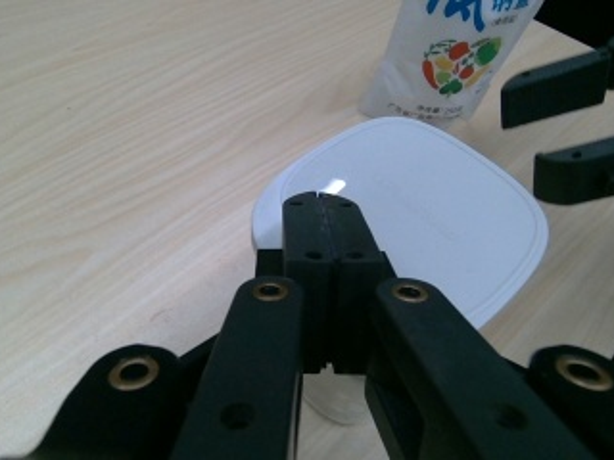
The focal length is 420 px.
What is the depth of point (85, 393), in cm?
5.5
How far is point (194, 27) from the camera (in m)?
0.384
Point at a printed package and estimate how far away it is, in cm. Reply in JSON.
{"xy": [455, 35], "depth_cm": 25.4}
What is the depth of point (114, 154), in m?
0.284
